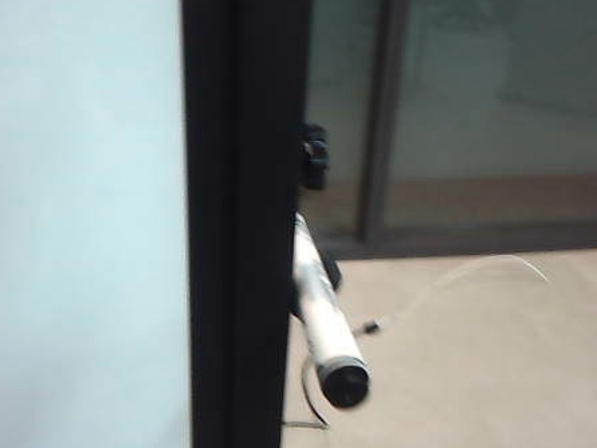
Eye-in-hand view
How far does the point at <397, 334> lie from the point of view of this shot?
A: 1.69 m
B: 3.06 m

A

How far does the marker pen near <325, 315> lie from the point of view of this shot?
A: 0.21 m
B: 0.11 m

A

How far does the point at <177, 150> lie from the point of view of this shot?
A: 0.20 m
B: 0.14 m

A

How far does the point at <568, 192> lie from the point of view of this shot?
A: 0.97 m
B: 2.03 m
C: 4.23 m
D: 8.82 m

B

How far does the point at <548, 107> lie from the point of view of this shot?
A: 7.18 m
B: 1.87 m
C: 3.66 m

B

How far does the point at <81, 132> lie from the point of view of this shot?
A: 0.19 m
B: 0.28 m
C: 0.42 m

A

